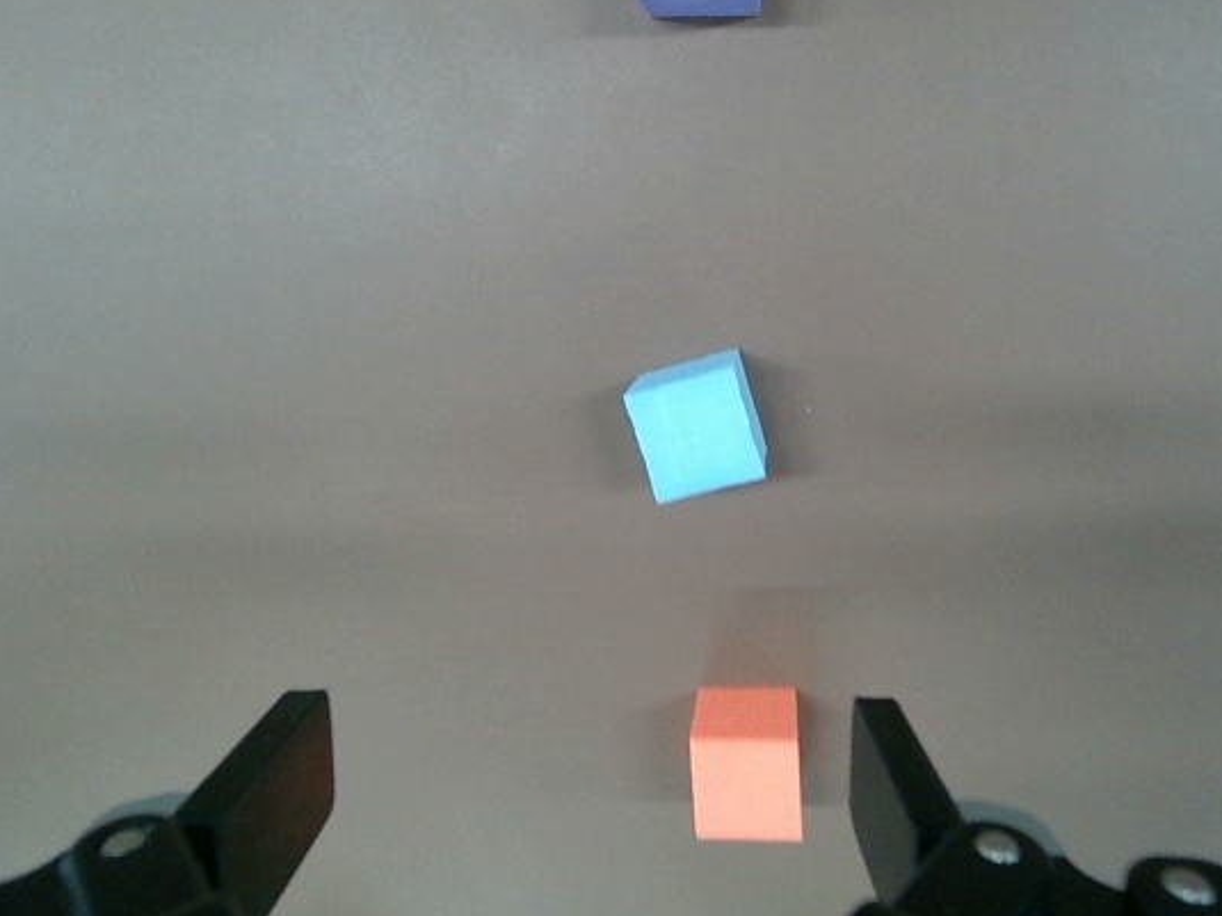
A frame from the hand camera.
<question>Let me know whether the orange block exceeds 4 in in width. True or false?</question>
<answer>false</answer>
